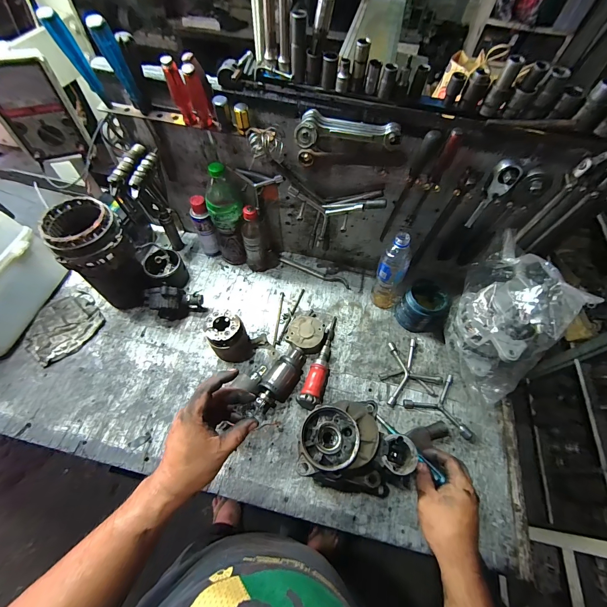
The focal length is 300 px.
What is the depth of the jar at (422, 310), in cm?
69.8
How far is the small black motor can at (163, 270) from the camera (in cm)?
74.2
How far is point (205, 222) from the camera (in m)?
0.722
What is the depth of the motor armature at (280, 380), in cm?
62.7
